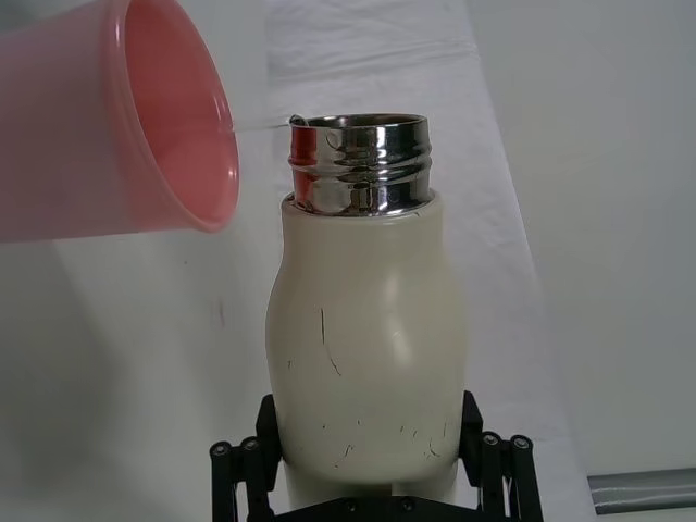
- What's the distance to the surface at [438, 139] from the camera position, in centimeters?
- The surface at [438, 139] appears at a camera distance of 59 cm.
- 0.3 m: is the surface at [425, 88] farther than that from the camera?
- yes
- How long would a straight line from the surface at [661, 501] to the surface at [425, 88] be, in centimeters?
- The estimated distance from the surface at [425, 88] to the surface at [661, 501] is 69 cm.
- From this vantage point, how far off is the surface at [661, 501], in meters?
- The distance from the camera to the surface at [661, 501] is 0.61 m.
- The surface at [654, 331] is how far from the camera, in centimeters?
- Measured from the camera, the surface at [654, 331] is 63 cm away.
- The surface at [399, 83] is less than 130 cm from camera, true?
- yes
